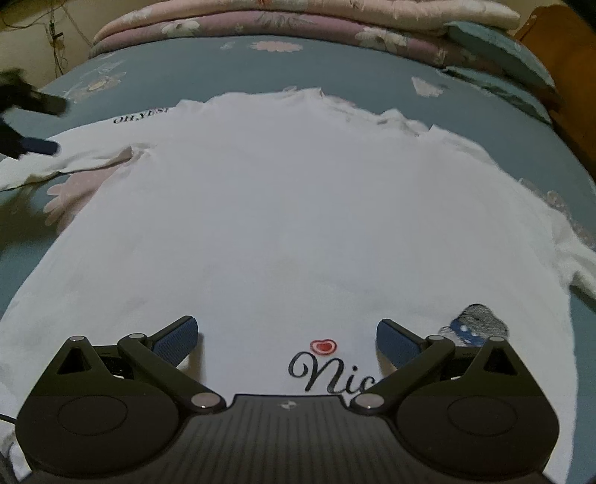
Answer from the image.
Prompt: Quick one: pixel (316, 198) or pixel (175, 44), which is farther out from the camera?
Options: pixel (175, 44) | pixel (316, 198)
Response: pixel (175, 44)

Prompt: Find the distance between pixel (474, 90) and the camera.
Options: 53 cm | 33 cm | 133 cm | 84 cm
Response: 53 cm

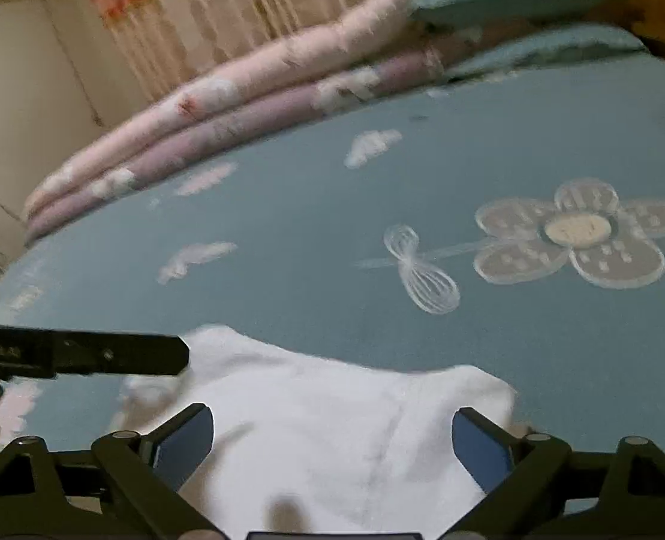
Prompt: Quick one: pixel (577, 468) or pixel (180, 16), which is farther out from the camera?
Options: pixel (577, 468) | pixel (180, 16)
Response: pixel (180, 16)

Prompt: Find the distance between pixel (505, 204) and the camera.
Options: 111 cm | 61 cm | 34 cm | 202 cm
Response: 34 cm

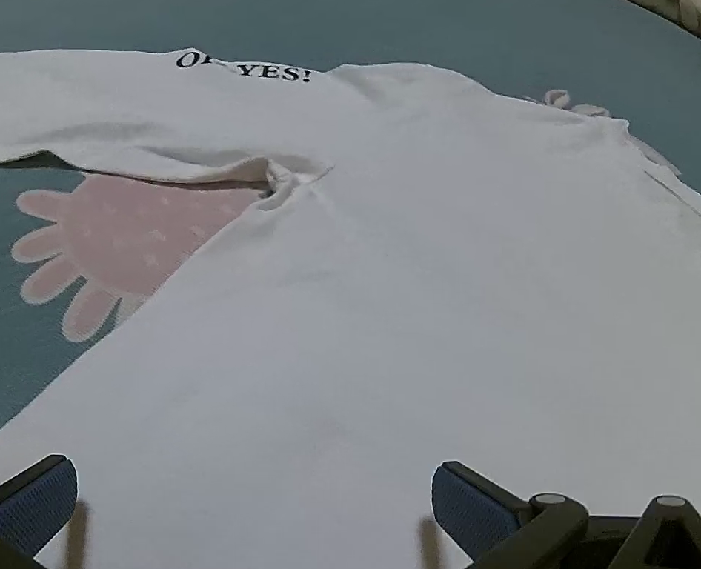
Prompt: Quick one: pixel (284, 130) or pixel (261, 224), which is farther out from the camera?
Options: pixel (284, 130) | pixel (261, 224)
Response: pixel (284, 130)

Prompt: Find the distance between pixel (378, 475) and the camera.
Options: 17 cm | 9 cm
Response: 17 cm

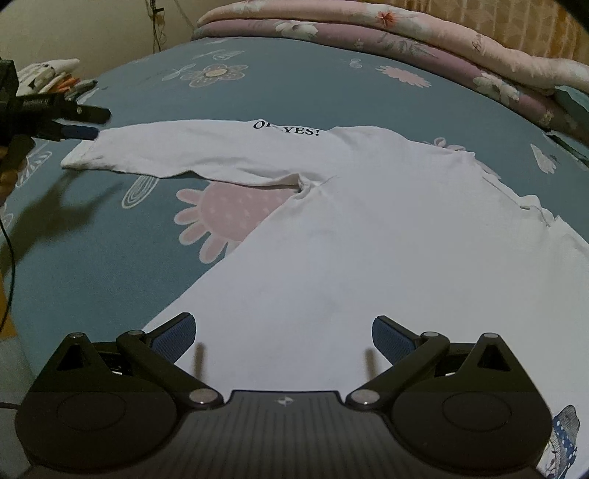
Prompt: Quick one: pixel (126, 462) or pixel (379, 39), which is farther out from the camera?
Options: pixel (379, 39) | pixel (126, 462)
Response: pixel (379, 39)

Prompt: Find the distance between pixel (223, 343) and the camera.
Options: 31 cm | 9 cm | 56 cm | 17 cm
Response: 17 cm

